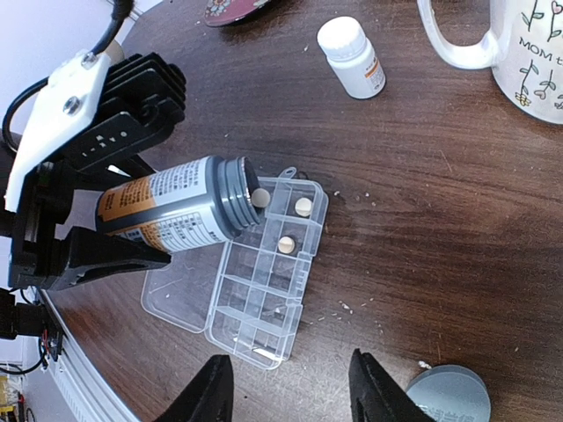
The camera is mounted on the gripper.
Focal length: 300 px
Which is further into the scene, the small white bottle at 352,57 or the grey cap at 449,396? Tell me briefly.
The small white bottle, by depth.
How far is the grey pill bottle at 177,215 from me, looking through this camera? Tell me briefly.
Somewhere near 15.5 cm.
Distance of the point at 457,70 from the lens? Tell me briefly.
Approximately 17.6 cm.
